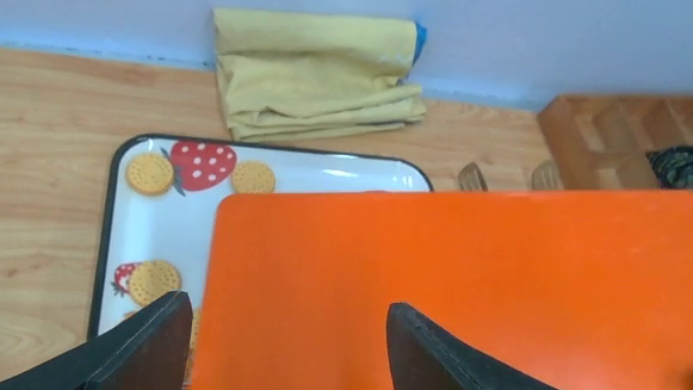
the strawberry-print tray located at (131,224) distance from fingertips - 398 millimeters.
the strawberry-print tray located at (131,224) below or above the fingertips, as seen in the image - Above.
